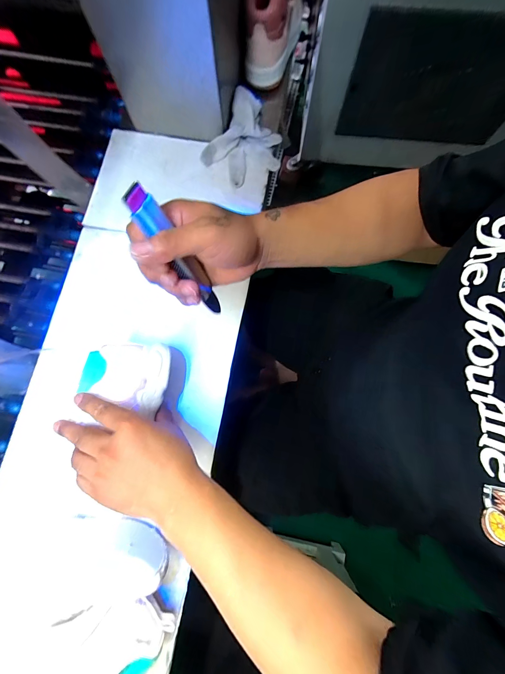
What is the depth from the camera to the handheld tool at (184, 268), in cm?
26.7
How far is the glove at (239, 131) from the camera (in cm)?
48.7
